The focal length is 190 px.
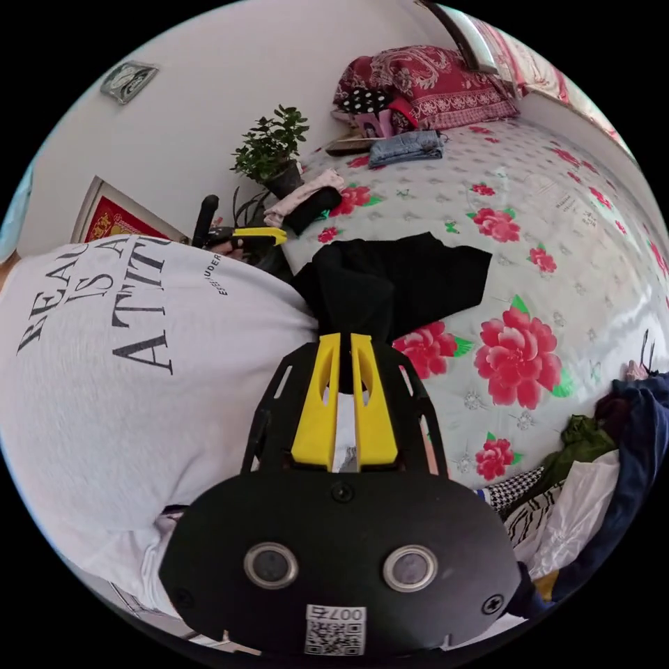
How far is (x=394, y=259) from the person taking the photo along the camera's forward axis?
0.465 metres

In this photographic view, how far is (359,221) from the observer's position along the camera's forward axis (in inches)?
23.11

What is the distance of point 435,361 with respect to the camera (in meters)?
0.356

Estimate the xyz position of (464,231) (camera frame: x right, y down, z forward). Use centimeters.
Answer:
(35.7, -29.1, 41.1)

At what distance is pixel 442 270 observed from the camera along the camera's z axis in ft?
1.309

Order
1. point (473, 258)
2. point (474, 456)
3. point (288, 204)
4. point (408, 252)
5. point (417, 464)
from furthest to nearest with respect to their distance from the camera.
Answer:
1. point (288, 204)
2. point (408, 252)
3. point (473, 258)
4. point (474, 456)
5. point (417, 464)

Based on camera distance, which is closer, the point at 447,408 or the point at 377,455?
the point at 377,455

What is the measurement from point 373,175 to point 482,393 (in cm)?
89.4

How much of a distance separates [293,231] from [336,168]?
536 mm

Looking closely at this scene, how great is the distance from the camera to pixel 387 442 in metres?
0.061

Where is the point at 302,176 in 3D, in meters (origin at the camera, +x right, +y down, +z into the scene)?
(-0.187, -1.010, 0.965)

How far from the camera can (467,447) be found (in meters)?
0.274

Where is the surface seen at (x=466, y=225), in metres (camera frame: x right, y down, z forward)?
(0.372, -0.314, 0.413)

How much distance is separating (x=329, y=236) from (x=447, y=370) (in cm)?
55.4

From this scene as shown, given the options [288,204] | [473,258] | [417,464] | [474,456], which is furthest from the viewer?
[288,204]

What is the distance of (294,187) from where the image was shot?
82.4cm

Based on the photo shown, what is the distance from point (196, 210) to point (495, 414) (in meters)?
1.771

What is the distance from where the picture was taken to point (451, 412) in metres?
0.311

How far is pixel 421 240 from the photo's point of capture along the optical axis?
452 millimetres

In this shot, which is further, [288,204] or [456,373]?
[288,204]

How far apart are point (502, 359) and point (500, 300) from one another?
0.131 metres

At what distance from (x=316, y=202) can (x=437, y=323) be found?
62.0 centimetres

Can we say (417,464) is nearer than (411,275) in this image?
Yes
